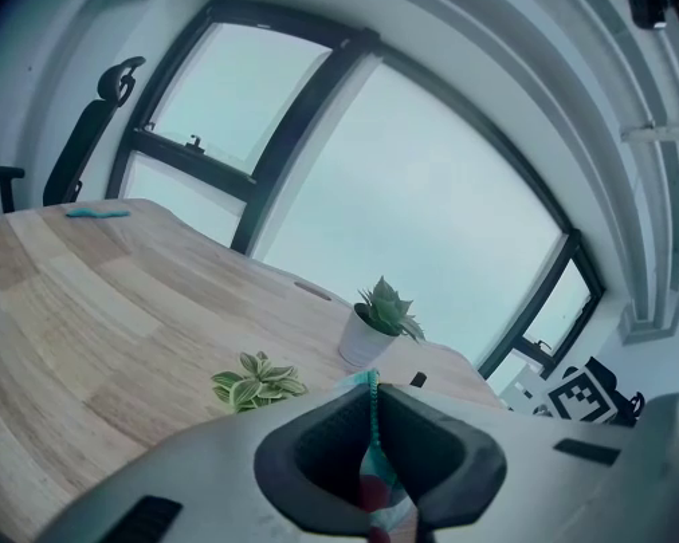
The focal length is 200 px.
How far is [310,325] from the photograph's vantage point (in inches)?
17.15

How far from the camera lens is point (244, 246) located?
0.85 meters

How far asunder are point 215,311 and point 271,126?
84.5cm

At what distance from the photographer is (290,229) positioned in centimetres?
93.5

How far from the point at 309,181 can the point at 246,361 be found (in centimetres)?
84.2

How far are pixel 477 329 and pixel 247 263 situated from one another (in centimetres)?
129.3

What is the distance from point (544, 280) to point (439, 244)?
0.86 metres

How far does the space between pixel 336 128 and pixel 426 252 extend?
72.0 cm

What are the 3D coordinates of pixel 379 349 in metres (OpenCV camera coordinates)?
(0.072, 0.145, 0.354)

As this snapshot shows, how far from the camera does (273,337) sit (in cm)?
34.3

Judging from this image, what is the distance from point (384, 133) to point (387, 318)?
0.85 m

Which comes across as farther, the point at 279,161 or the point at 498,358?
the point at 498,358

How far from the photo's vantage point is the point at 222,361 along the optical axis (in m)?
0.25

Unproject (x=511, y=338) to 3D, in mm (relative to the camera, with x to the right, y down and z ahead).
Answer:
(1133, 434, 1007)

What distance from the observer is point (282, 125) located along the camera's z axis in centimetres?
72.9

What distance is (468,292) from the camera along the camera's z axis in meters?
1.00

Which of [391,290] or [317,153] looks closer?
[391,290]

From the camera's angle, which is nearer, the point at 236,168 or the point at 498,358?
the point at 236,168

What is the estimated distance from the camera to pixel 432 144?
811mm

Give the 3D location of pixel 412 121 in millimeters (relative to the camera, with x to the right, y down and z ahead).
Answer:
(313, -703, 788)

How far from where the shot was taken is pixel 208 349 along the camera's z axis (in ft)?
0.83

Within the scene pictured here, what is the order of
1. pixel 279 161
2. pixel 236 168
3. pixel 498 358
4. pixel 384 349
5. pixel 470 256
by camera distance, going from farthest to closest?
pixel 498 358 → pixel 470 256 → pixel 236 168 → pixel 279 161 → pixel 384 349

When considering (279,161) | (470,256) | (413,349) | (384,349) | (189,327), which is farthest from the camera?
(470,256)
